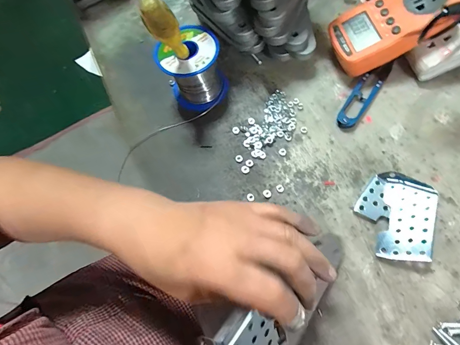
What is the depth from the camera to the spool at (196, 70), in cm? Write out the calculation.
Edges: (180, 26), (221, 101)
Physical span parallel to the image plane ~ 9.4 cm
Span in pixels = sqrt((221 - 180)**2 + (101 - 26)**2) = 85 px
Focal length ~ 290 px
Distance from the camera = focal length * physical span / span in pixels = 290 * 9.4 / 85 = 32.1 cm
